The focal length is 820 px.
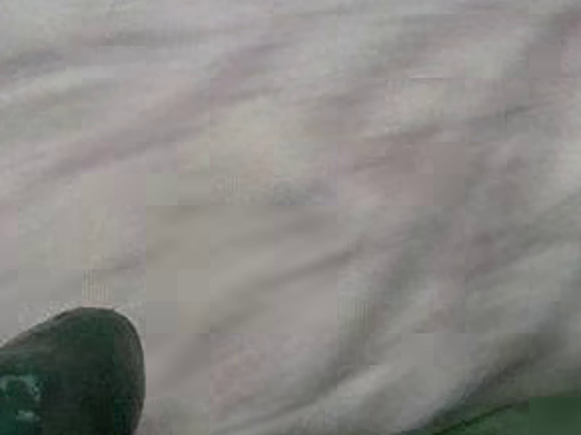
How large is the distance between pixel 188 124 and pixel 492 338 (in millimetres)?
71

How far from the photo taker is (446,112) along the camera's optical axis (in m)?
0.168

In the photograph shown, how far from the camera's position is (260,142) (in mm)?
162

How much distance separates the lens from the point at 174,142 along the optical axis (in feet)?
0.524

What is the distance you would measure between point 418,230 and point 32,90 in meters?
0.079

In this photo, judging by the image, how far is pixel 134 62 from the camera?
17.0cm

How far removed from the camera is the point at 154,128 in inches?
6.34

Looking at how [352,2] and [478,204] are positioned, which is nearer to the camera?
[478,204]

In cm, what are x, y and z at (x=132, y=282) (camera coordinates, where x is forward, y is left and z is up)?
(14.4, 2.8, -1.1)

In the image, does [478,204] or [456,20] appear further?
[456,20]

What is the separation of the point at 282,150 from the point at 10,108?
0.170 ft

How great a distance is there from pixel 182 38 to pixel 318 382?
77mm

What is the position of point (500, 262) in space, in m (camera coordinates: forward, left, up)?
(0.150, -0.039, -0.008)

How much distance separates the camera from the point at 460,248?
0.152m

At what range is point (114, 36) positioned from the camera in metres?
0.174

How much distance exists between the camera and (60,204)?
0.146m

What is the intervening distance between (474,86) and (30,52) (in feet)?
0.296

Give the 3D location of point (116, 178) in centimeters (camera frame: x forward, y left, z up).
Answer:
(15.3, 3.2, 0.7)

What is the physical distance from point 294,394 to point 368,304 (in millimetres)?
21

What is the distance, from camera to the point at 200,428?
143 millimetres
